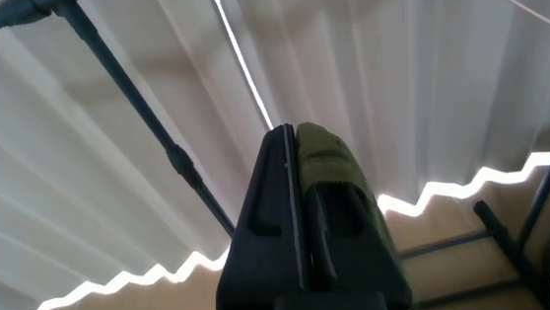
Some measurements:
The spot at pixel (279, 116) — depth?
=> 34.6 in
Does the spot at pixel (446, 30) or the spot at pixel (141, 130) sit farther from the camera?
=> the spot at pixel (141, 130)
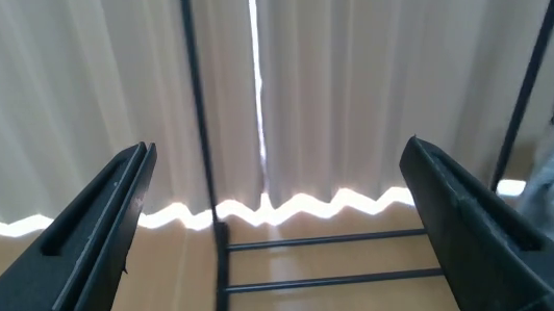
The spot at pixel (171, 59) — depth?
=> 38.9 in
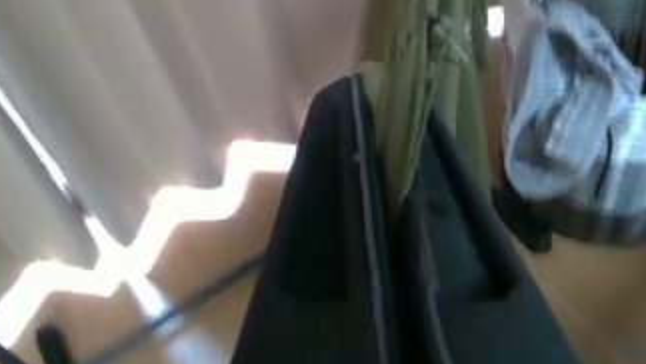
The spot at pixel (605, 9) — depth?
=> 40.6 in
